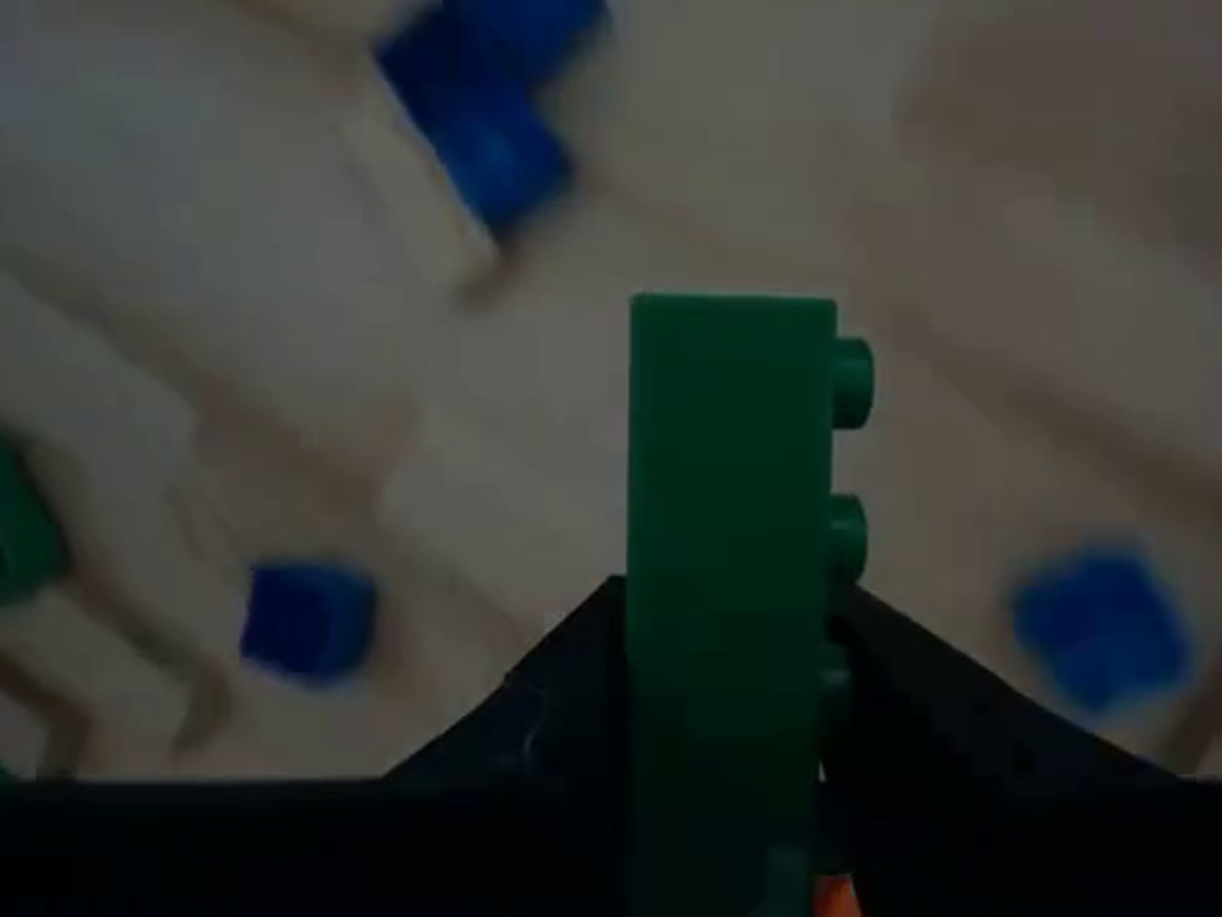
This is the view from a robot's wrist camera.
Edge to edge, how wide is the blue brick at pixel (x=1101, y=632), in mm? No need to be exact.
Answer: roughly 34 millimetres
